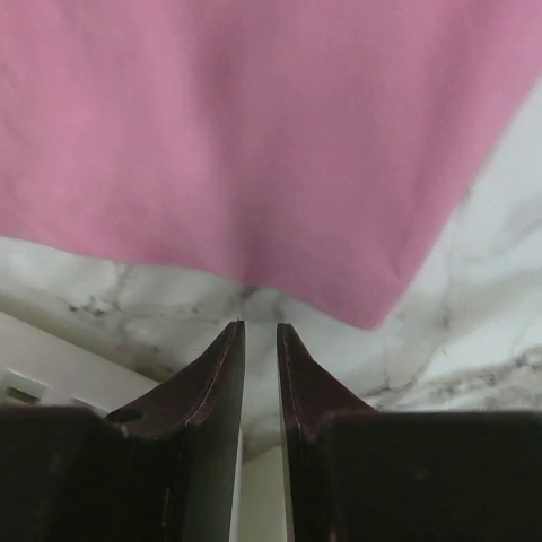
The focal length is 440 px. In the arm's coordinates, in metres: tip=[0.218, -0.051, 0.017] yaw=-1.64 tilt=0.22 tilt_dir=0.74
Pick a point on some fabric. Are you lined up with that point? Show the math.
Fabric: pixel (290, 146)
Spot straight below the gripper: (265, 315)
Error right in the image ~ 0.009 m
Error up in the image ~ 0.064 m
Image right, in the arm's axes = (cos(yaw), sin(yaw)) = (cos(-1.64), sin(-1.64)) = (-0.069, -0.998)
Image up, in the arm's axes = (-sin(yaw), cos(yaw)) = (0.998, -0.069)
Move = error right * image right + error up * image up = 0.009 * (-0.069, -0.998) + 0.064 * (0.998, -0.069) = (0.063, -0.013) m
Goal = tip + move = (0.218, -0.051) + (0.063, -0.013) = (0.281, -0.064) m
Distance to move = sqrt(0.063**2 + (-0.013)**2) = 0.064 m
Lined up (within 0.02 m)? 0.064 >= 0.02, so no
